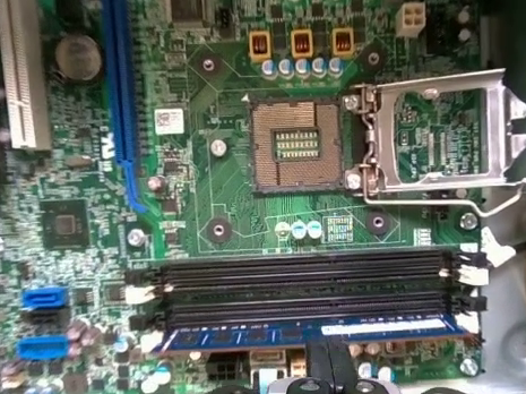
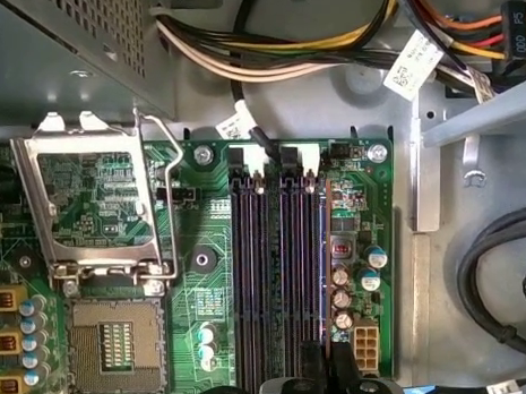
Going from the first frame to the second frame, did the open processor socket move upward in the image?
no
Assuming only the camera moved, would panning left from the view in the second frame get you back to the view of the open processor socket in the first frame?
yes
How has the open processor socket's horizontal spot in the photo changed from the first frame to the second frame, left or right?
left
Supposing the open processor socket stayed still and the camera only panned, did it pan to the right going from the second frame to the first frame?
no
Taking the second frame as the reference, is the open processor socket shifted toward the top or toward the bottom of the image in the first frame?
toward the top
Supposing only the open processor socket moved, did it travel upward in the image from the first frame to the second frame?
no
